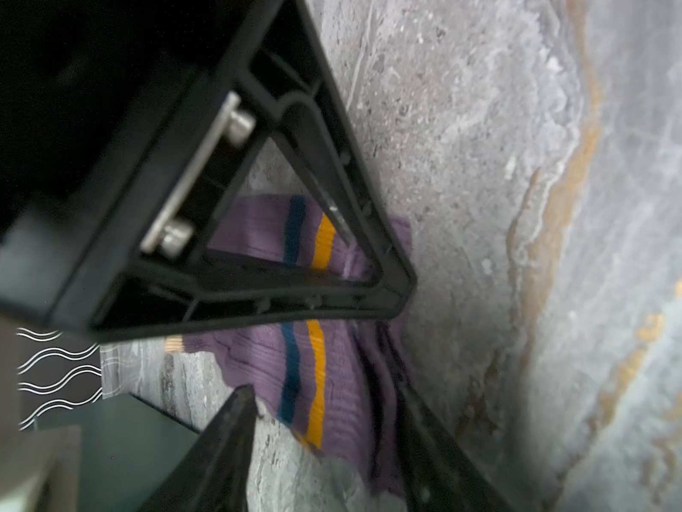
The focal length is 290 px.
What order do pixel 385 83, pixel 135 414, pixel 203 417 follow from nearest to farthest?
pixel 385 83, pixel 203 417, pixel 135 414

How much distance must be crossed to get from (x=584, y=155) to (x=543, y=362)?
48mm

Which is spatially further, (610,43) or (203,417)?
(203,417)

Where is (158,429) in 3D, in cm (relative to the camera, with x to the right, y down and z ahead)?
(-14.9, 13.1, 23.1)

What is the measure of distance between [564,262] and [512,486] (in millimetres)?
60

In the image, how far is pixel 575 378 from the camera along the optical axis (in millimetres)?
75

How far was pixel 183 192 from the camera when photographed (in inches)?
1.77

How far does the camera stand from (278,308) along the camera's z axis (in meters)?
0.067

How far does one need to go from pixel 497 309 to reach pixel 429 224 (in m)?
0.030

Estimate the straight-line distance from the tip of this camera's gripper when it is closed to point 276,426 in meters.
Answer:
0.077

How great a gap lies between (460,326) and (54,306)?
94 millimetres

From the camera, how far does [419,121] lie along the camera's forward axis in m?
0.093

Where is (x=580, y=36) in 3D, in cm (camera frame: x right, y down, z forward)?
(5.5, -4.7, 6.7)

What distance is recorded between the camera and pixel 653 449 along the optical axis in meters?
0.068

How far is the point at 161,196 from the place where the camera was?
4.2 cm

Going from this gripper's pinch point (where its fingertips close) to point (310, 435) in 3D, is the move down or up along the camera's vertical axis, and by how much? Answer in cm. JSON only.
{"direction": "down", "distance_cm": 2.3}

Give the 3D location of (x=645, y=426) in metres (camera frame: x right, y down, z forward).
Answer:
(0.065, 0.034, 0.068)

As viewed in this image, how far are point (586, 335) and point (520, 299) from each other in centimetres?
1.4

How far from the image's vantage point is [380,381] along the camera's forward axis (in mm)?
98

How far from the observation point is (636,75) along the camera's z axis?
0.205 feet

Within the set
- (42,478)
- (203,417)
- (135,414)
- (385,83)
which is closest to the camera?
(42,478)

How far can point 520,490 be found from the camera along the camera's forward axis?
8.5 centimetres

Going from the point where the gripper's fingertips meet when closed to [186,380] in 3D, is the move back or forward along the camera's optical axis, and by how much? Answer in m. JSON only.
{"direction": "forward", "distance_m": 0.136}

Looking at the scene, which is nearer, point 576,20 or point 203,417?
point 576,20

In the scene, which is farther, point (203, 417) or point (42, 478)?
point (203, 417)

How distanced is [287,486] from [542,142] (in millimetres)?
179

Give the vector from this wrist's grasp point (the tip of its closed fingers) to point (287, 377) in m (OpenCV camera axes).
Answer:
(-0.018, 0.005, 0.035)
